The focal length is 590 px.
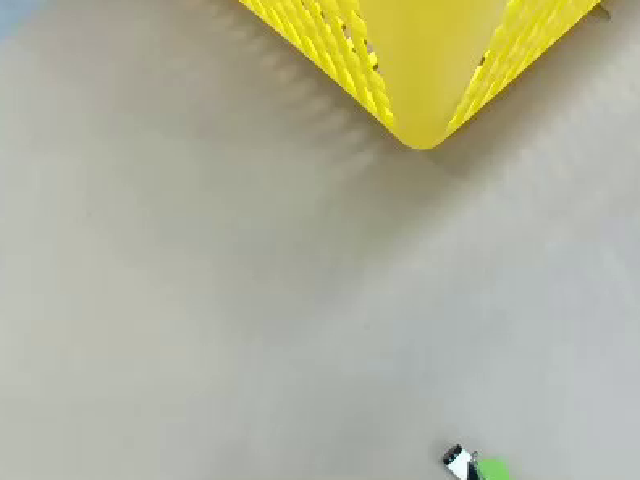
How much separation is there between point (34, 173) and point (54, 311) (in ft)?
0.249

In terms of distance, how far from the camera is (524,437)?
228 mm

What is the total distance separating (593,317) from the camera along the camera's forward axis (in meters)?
0.237

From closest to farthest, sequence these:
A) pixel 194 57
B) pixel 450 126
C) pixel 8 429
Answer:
pixel 450 126 → pixel 8 429 → pixel 194 57

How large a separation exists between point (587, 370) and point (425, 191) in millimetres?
106

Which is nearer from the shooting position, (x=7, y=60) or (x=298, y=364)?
(x=298, y=364)

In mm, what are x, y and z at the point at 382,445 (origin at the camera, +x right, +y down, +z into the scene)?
(27, 85, 233)

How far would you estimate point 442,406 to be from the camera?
0.235 meters

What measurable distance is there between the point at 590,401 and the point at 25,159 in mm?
303

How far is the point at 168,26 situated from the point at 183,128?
0.064 meters

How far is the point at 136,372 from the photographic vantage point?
251 mm

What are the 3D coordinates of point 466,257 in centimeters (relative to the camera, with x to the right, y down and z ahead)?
(6.4, 0.7, 24.9)

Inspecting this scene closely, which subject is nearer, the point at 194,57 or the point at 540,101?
the point at 540,101

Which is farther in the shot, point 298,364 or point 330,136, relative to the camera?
point 330,136

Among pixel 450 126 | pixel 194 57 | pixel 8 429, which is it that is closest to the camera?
pixel 450 126

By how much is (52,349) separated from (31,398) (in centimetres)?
2.7

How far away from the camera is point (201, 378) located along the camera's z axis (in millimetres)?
247

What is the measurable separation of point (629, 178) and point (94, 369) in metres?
0.267

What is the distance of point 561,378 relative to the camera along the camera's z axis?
232 millimetres

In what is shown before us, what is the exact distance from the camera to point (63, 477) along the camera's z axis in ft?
0.795

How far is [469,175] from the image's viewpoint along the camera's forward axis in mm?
258

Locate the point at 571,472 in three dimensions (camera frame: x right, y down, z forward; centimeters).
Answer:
(11.0, 9.6, 22.2)

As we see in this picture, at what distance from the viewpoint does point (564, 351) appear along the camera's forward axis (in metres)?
0.235
